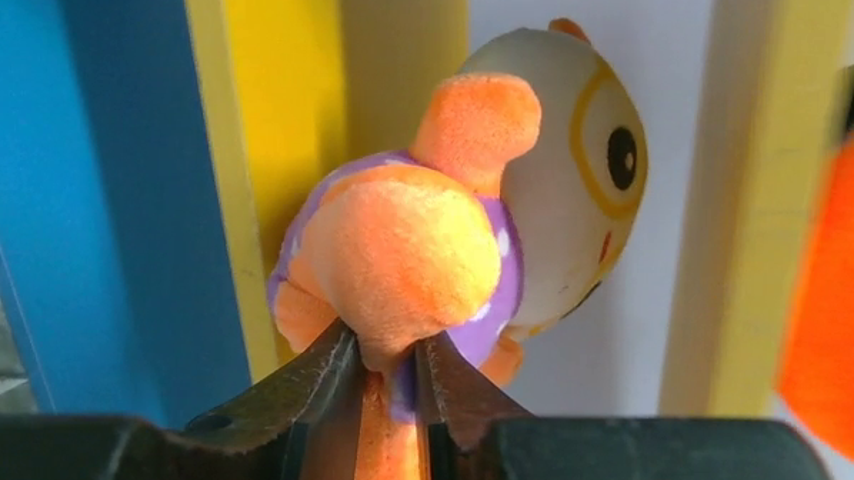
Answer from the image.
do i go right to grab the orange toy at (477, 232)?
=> yes
